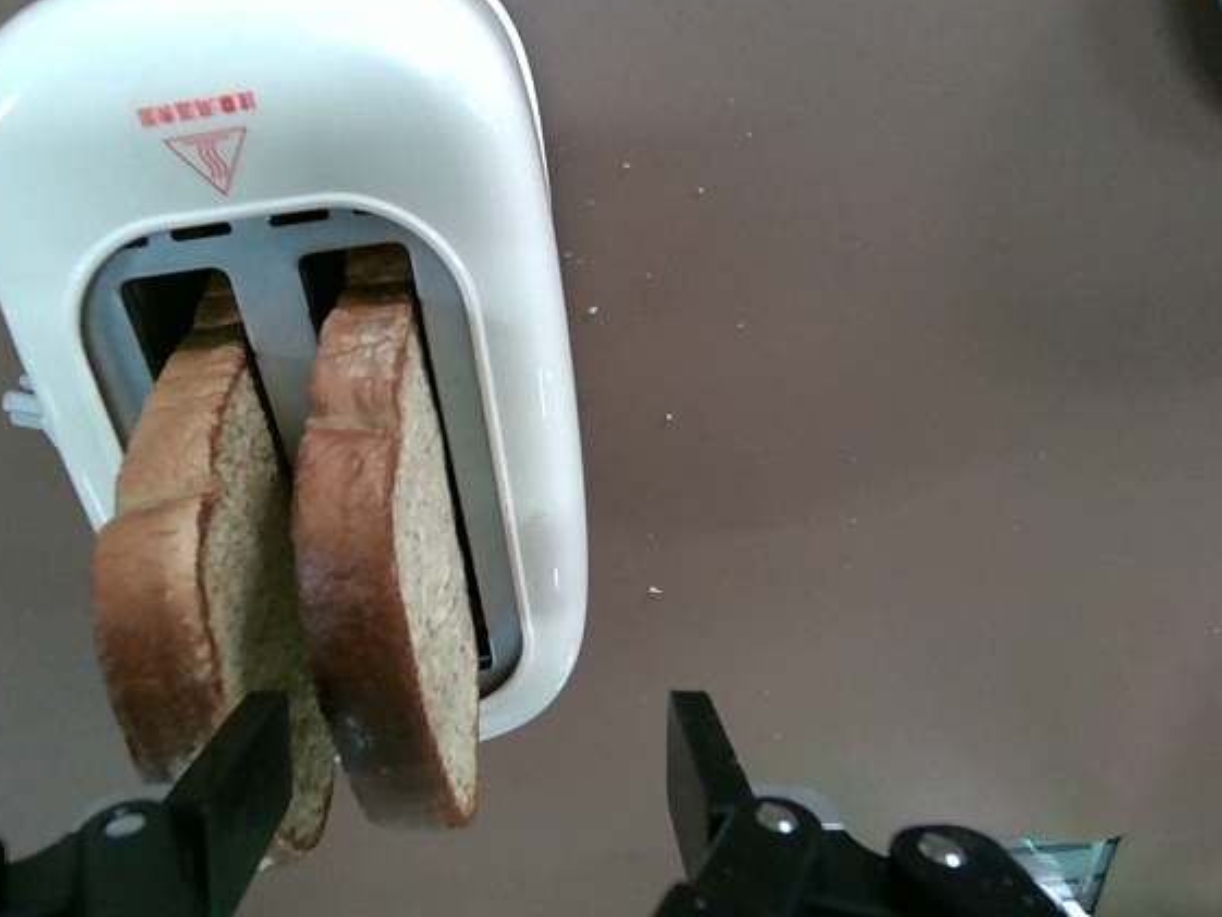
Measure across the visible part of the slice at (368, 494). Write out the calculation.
Physical span: about 11.5 cm
Edges: (338, 299), (420, 824)
Span in pixels = sqrt((420 - 338)^2 + (824 - 299)^2) = 531 px
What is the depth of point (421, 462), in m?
0.182
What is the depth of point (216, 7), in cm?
16.5
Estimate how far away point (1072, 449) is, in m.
0.411
